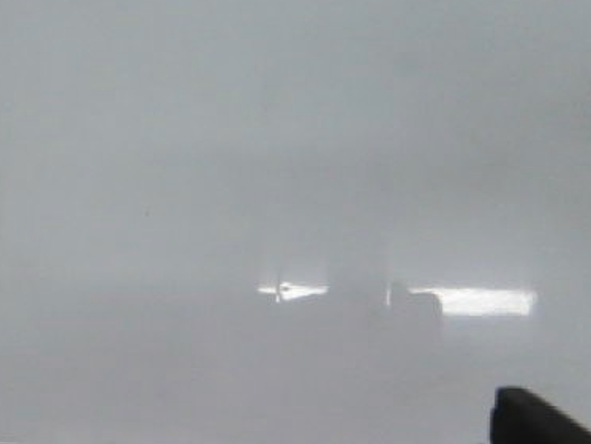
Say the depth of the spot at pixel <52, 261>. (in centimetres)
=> 29.0 centimetres.
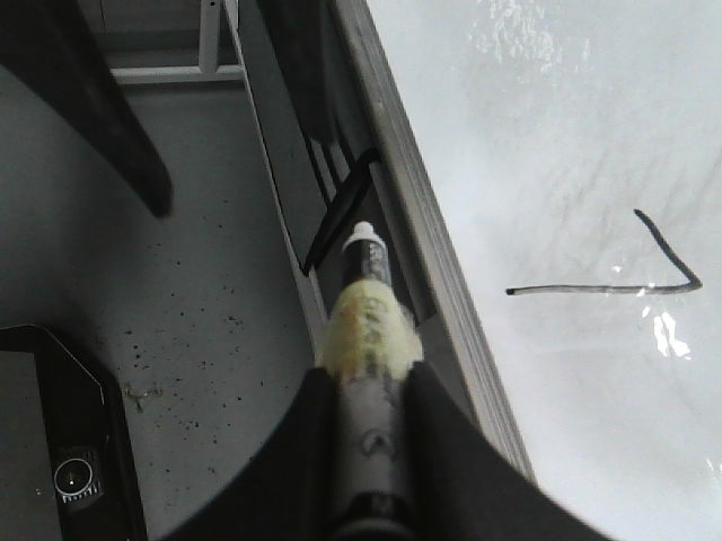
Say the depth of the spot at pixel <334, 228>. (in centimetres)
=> 58.1 centimetres.
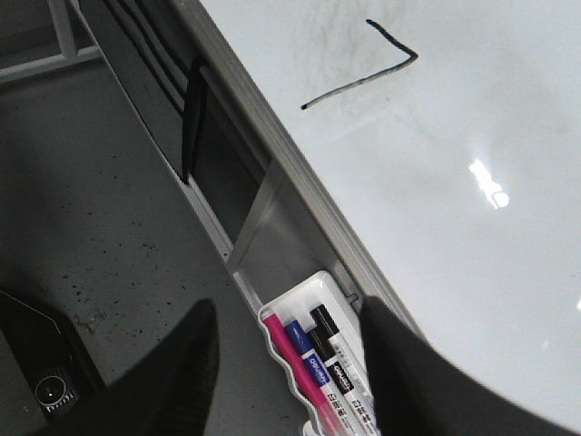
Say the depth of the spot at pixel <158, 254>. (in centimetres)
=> 109.9 centimetres.
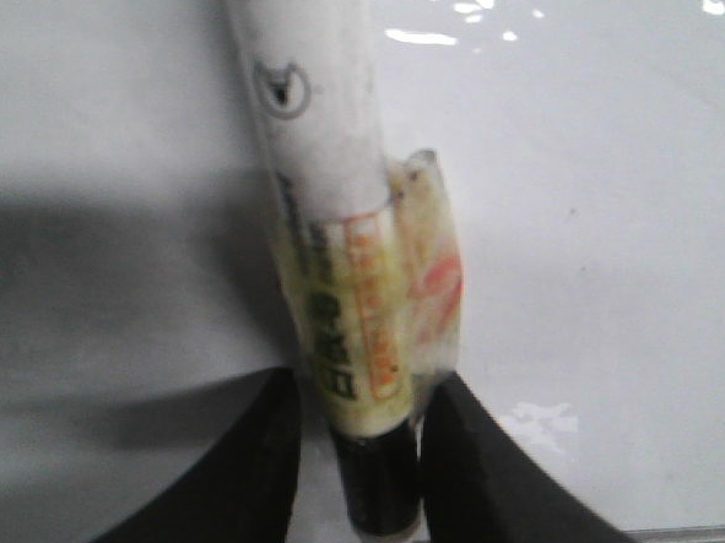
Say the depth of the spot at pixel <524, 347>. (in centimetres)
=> 12.6 centimetres.
